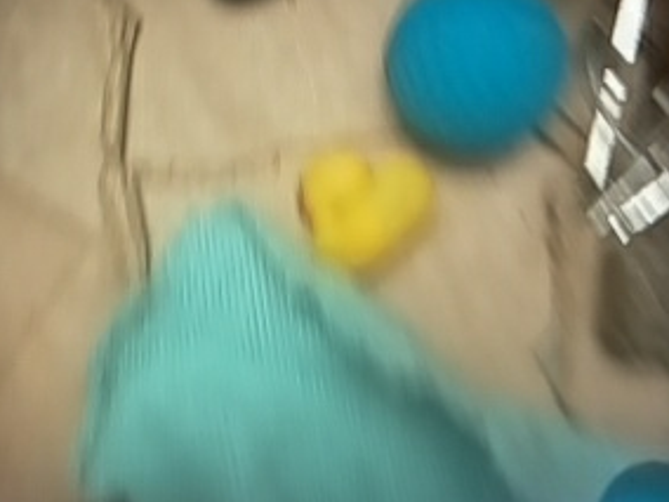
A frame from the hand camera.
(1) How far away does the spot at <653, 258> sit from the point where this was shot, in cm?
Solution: 18.3 centimeters
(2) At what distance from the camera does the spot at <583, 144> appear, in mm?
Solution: 201 millimeters
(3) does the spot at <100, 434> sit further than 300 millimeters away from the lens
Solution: No
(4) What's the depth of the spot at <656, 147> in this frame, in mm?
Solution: 197 millimeters
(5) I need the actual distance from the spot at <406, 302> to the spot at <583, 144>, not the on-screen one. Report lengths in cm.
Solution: 5.9 centimeters
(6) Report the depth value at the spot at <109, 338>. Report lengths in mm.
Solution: 193 millimeters
